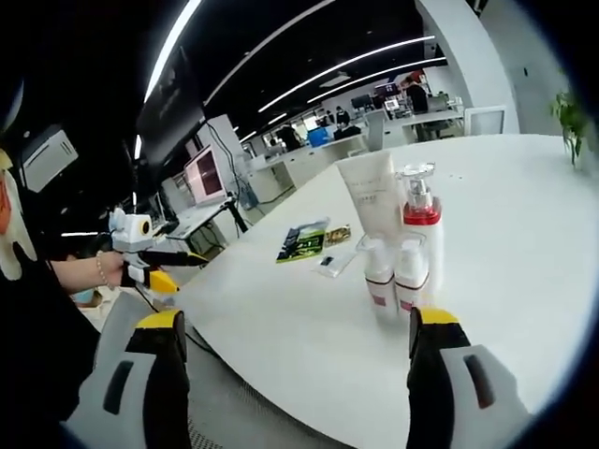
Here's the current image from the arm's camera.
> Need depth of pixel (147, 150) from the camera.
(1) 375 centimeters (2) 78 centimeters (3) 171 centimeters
2
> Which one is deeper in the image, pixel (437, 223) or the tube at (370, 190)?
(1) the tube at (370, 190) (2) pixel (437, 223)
1
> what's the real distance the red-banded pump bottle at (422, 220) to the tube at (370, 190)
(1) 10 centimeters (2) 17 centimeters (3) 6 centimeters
3
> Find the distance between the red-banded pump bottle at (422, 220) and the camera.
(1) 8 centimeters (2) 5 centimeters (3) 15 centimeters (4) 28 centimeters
3
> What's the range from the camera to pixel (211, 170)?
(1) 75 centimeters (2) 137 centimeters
1
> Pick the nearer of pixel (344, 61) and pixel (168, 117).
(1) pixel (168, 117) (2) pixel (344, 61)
1
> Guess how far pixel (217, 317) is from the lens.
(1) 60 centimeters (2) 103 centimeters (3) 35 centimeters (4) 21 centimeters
3
